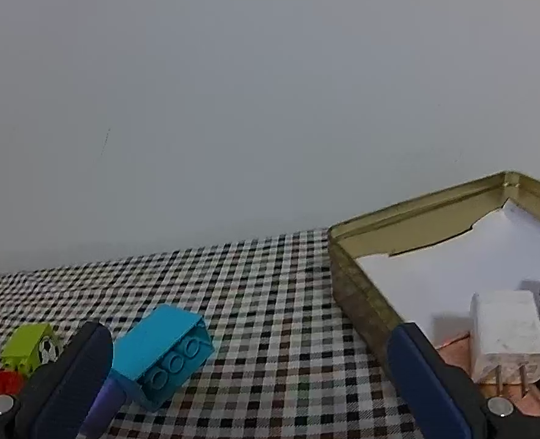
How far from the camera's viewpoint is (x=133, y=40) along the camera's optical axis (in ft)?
0.97

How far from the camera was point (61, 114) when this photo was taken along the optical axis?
32.7 cm

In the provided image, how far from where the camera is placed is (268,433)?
18.5 cm

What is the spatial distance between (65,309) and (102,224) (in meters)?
0.10

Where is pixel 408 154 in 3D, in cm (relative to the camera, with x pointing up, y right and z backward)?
(6.1, 13.3, -34.1)

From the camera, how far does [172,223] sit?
0.38 m

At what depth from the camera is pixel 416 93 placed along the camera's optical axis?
314 mm

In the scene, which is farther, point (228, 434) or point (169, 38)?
point (169, 38)

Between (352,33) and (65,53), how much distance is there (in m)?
0.27

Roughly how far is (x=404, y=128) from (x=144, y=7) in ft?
0.85

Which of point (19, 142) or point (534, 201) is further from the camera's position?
point (19, 142)

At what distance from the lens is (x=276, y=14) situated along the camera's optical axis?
11.32 inches

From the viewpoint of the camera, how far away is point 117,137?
1.114 feet

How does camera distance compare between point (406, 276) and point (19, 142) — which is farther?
point (19, 142)

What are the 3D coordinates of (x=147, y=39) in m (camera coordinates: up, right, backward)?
(0.161, -0.107, -0.297)

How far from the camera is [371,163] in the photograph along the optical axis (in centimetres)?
34.7

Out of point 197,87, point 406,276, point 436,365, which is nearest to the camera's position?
point 436,365

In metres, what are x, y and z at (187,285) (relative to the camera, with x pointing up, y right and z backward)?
(-0.059, -0.073, -0.330)

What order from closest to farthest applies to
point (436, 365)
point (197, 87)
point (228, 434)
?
point (436, 365)
point (228, 434)
point (197, 87)

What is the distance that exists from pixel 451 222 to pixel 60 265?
41.9 cm

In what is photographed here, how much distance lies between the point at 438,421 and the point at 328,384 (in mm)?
148

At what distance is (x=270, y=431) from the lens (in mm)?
187

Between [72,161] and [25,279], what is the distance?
0.552 ft
